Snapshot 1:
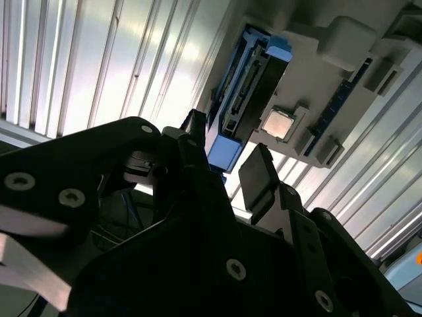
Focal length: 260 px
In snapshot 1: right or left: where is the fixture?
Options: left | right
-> right
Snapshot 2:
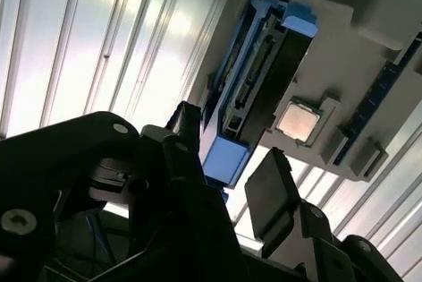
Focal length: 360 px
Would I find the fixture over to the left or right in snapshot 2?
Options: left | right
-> right
